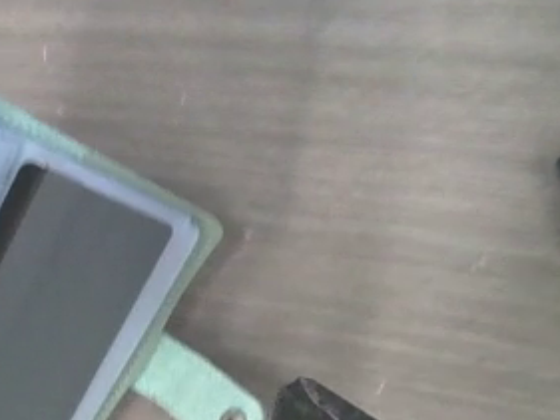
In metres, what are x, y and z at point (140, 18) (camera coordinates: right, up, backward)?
(-0.052, 0.070, -0.321)

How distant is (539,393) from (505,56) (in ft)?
0.338

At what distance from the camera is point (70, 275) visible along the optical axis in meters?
0.229

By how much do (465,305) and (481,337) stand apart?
11 mm

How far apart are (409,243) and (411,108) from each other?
0.044m

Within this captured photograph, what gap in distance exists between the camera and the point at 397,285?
0.936 feet

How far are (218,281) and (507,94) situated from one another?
0.349 ft

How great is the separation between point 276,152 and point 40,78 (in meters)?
0.097

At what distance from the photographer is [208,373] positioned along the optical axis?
0.888ft

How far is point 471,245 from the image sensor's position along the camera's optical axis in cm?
28.3

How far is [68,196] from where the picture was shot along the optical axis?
0.717ft

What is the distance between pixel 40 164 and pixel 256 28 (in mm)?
122

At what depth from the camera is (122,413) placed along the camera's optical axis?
295mm

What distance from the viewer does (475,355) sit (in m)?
0.277

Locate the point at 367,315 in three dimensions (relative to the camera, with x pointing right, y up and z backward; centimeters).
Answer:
(2.6, -3.4, -28.5)

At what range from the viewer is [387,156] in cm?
29.4

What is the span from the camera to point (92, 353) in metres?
0.246

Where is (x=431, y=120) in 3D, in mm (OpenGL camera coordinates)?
(45, 27, -293)
